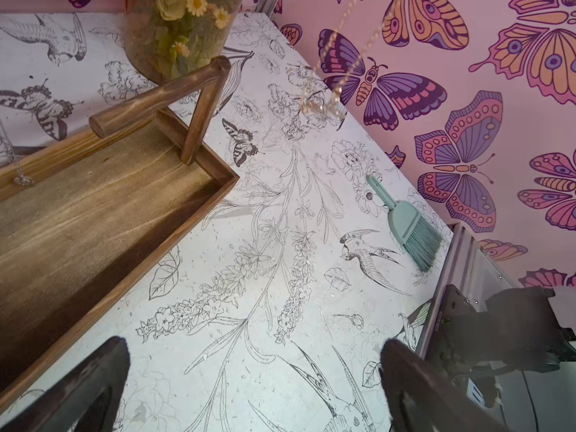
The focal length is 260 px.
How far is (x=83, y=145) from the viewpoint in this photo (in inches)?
10.18

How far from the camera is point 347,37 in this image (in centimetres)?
64.0

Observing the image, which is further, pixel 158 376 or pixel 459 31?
pixel 459 31

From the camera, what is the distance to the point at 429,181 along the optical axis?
0.688 metres

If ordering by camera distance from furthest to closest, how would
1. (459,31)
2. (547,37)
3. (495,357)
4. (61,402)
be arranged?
(459,31) → (547,37) → (495,357) → (61,402)

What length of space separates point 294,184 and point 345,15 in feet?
1.479

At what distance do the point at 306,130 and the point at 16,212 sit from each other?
0.467 meters

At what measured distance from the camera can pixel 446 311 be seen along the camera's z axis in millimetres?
497

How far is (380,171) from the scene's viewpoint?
61.5 centimetres

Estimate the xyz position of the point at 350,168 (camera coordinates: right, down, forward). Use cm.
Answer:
(12.6, -9.3, 55.8)

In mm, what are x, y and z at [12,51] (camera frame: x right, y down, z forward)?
(-347, -194, 277)

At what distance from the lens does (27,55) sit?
286mm

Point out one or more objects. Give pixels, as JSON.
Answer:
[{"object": "thin gold chain necklace", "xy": [334, 97]}]

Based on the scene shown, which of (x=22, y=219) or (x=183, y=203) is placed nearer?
(x=22, y=219)

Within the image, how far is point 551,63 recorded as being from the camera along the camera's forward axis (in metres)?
0.497

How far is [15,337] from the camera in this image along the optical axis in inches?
7.44

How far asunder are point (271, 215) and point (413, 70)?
18.70 inches

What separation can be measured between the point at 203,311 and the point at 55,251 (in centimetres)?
15.7
